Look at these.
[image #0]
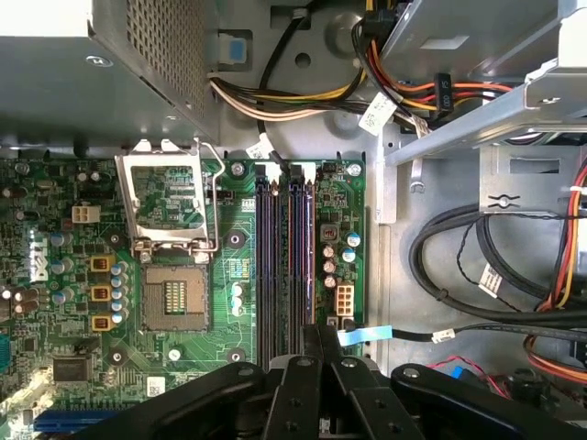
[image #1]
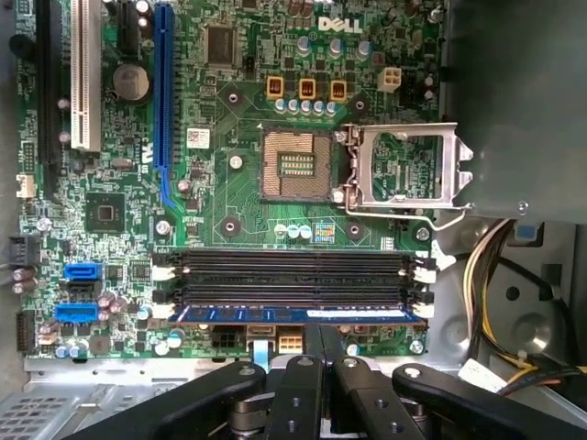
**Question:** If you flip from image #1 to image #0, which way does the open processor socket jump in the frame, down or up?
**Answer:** down

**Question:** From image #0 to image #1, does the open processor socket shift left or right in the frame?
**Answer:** right

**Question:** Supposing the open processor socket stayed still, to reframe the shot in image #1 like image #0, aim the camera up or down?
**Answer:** up

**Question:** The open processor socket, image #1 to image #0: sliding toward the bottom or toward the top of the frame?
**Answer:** toward the bottom

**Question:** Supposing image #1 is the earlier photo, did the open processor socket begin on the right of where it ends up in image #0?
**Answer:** yes

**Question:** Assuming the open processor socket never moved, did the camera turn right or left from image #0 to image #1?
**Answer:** left

